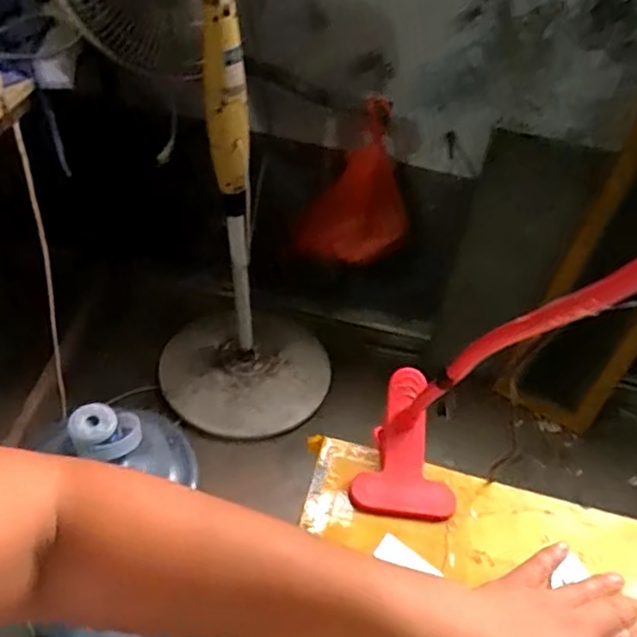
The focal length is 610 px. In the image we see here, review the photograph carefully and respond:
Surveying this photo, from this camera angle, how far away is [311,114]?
1.25 metres

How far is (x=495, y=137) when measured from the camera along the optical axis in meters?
1.24

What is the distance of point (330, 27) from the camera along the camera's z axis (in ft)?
3.98

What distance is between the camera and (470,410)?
143.9cm

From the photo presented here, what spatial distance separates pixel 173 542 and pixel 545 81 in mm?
1140

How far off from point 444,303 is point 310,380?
15.40 inches

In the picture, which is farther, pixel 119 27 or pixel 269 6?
pixel 269 6

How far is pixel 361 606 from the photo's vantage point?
0.28 metres

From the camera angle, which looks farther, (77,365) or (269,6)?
(77,365)

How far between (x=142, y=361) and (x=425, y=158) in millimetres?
887

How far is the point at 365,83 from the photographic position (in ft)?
3.92

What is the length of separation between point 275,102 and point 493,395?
2.652 feet

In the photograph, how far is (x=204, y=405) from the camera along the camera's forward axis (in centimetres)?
130.4

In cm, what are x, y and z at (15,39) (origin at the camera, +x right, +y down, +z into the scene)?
(-44.3, -40.9, 89.3)

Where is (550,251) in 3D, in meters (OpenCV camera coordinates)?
(0.523, -0.150, 1.375)

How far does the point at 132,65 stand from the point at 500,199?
0.78m

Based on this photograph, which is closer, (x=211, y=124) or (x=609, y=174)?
(x=211, y=124)

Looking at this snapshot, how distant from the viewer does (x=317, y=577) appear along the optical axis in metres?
0.29

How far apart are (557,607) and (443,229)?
43.46 inches

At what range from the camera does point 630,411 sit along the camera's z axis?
1.41 metres

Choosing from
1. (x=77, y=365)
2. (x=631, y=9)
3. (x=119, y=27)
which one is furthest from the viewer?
(x=77, y=365)

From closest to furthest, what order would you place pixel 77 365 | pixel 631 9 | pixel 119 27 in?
pixel 119 27
pixel 631 9
pixel 77 365

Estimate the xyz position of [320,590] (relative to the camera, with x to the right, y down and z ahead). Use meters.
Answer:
(0.001, 0.127, 0.286)
